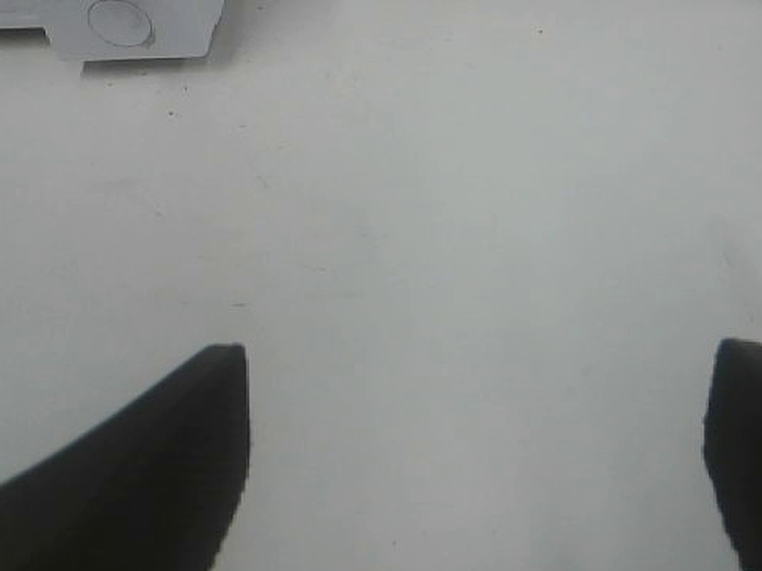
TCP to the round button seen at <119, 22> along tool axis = 39 cm.
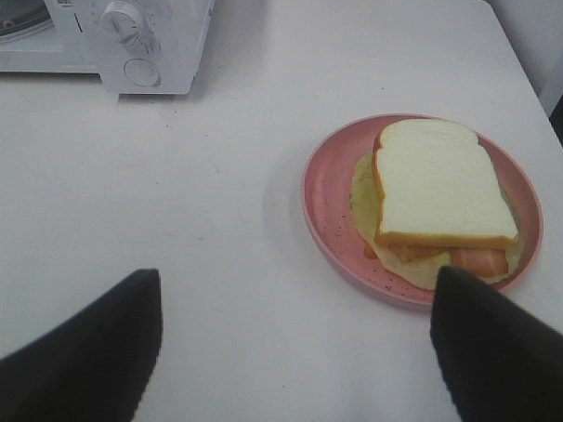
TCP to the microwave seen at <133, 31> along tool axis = 36 cm.
